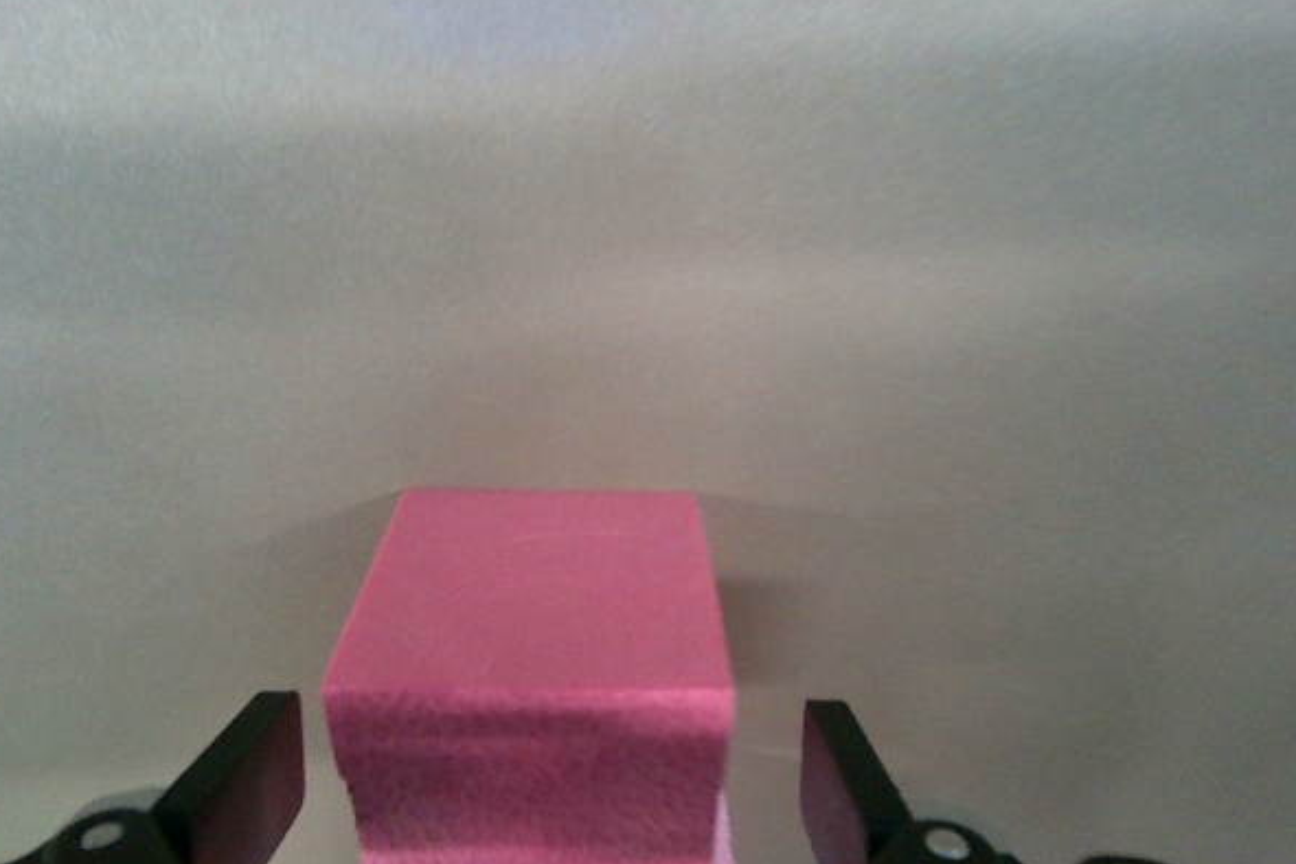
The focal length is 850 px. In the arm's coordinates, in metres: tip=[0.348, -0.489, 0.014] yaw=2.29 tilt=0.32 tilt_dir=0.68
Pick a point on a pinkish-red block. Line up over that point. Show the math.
Pinkish-red block: at (529, 680)
Where the gripper would land: (554, 742)
Gap right in the picture ≈ 0.001 m
Gap up in the picture ≈ 0.040 m
Picture right, in the arm's axes = (cos(yaw), sin(yaw)) = (cos(2.29), sin(2.29)) = (-0.659, 0.752)
Picture up, in the arm's axes = (-sin(yaw), cos(yaw)) = (-0.752, -0.659)
Move = gap right × picture right + gap up × picture up = 0.001 × (-0.659, 0.752) + 0.040 × (-0.752, -0.659) = (-0.031, -0.026) m
Target = tip + move = (0.348, -0.489) + (-0.031, -0.026) = (0.317, -0.515) m
Distance to move = √((-0.031)² + (-0.026)²) = 0.040 m
Lined up already (within 0.02 m)? 0.040 ≥ 0.02, so no
